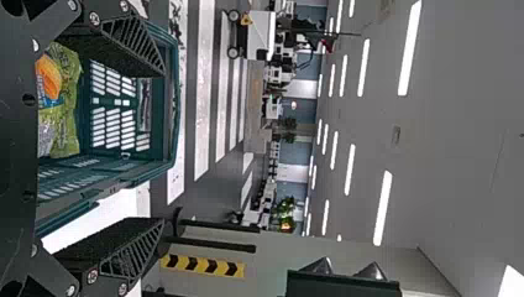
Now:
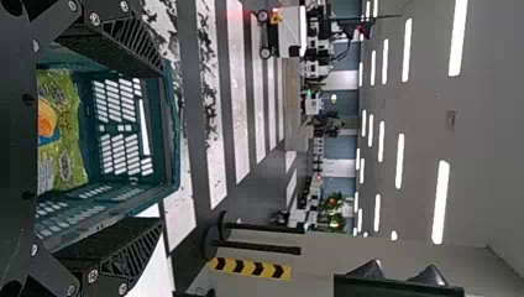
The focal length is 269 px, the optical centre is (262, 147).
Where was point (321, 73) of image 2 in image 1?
[284, 80]
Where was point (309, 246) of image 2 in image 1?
[263, 245]
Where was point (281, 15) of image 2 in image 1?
[251, 18]
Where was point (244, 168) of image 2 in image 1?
[202, 166]
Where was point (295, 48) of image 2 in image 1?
[263, 52]
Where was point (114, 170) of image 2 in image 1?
[105, 143]
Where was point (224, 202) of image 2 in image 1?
[180, 198]
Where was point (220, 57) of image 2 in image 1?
[189, 51]
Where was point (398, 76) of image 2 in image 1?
[354, 90]
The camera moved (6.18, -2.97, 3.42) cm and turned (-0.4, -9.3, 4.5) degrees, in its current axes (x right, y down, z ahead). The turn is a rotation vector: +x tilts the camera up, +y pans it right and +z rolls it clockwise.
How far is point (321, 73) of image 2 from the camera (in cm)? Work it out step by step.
Same point in image 1: (284, 80)
Lens distortion: small
Corrected for the turn = (284, 80) rotated by (0.4, 9.3, -4.5) degrees = (323, 73)
Shift in x = 323 - 321 = 2 px, too small to triangulate
Depth ≈ 945.9 cm
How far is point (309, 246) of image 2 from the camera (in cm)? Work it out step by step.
Same point in image 1: (263, 245)
Lens distortion: small
Corrected for the turn = (263, 245) rotated by (0.4, 9.3, -4.5) degrees = (315, 242)
Shift in x = 315 - 309 = 6 px, too small to triangulate
Depth ≈ 284.6 cm
